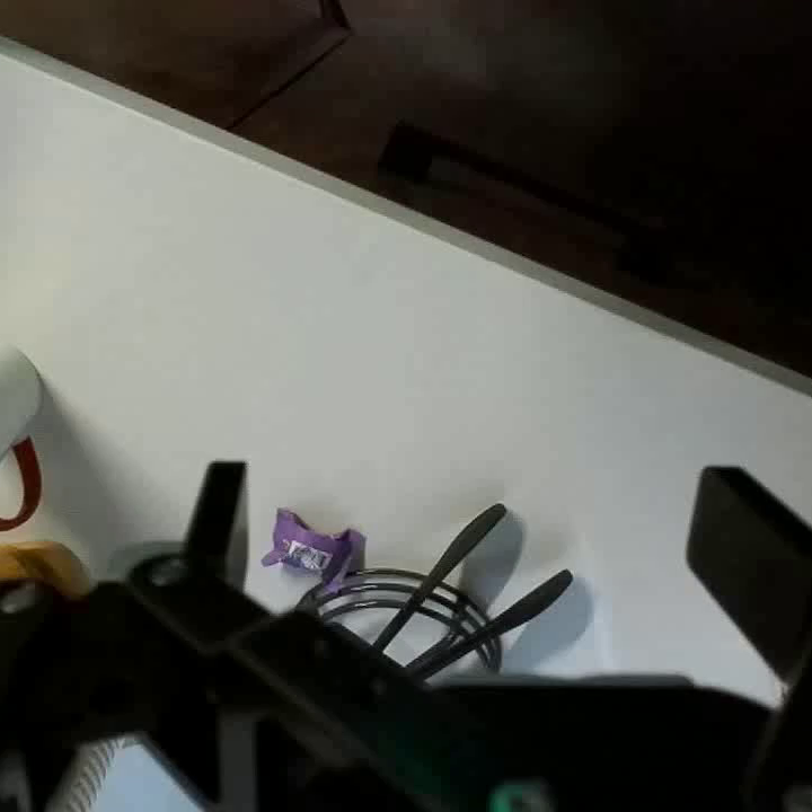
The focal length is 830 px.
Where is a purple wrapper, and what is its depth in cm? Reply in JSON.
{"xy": [318, 554], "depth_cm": 59.0}
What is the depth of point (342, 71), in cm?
132.8
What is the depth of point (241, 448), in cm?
58.2
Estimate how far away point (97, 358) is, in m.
0.56
